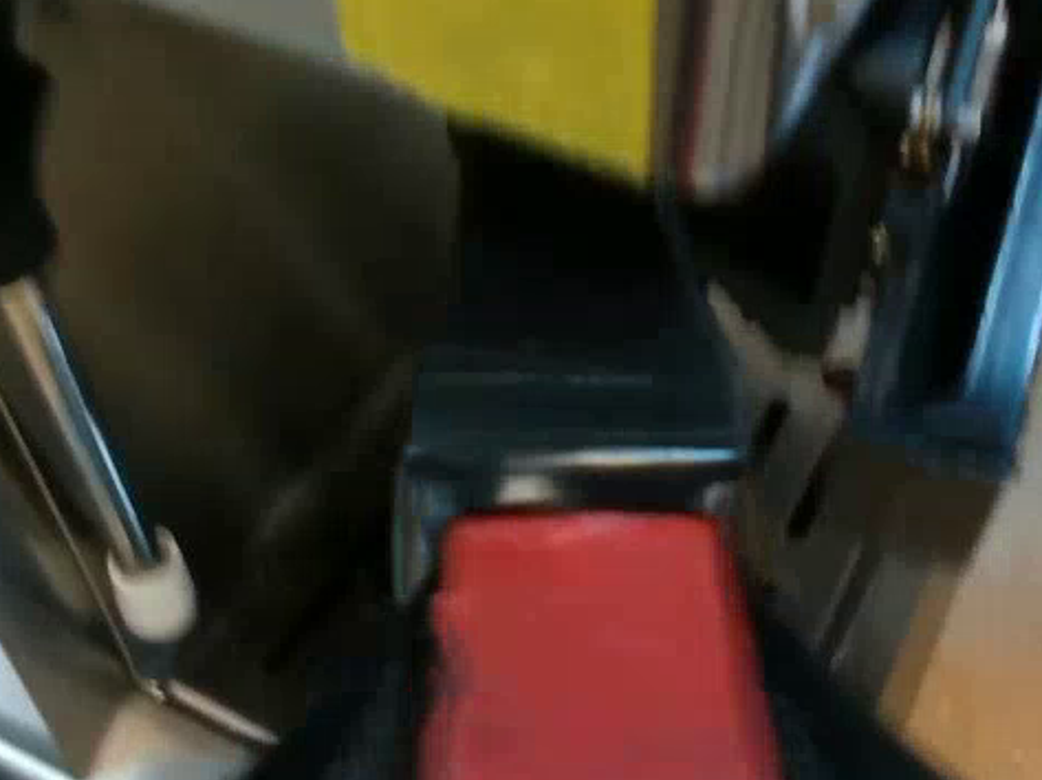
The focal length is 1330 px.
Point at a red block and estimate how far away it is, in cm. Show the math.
Position in the image: (598, 770)
Edge pixels: (437, 708), (765, 708)
Size in pixels = 765 - 437 = 328 px
True size ≈ 2.1 cm
Distance from the camera = focal length × true size / size in pixels = 1330 × 2.1 / 328 = 8.5 cm
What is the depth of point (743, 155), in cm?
9.3
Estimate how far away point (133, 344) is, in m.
0.217
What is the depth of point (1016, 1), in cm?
16.4
